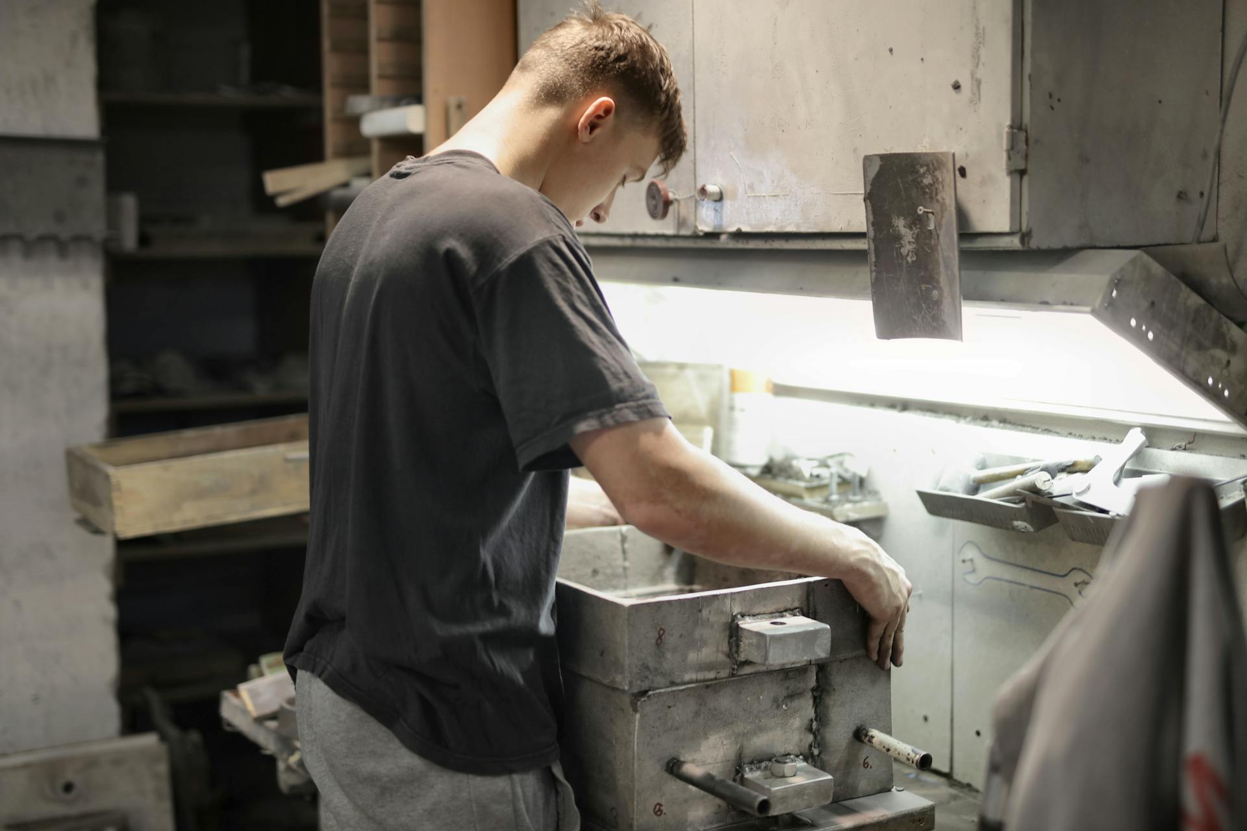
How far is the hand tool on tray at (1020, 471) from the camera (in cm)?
174.0
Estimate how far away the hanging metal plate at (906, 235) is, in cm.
145.8
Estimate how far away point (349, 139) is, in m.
3.039
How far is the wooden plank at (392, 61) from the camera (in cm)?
275.2
